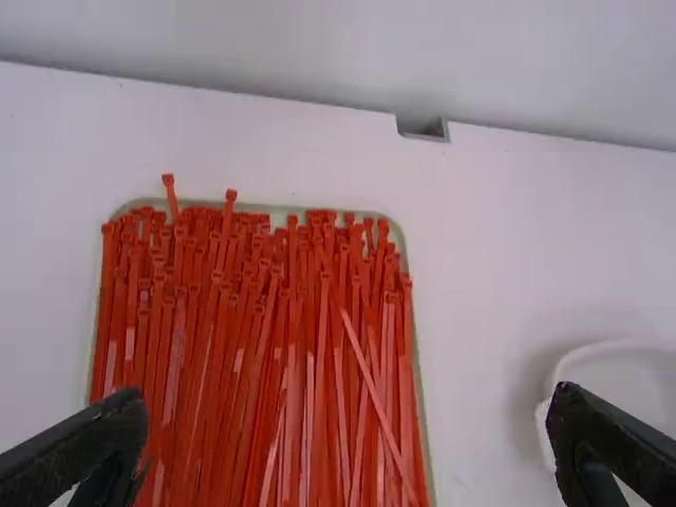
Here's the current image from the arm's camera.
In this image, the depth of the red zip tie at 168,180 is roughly 0.35 m.
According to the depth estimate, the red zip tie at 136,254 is 0.32 m from the camera.
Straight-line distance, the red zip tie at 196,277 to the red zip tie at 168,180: 0.09 m.
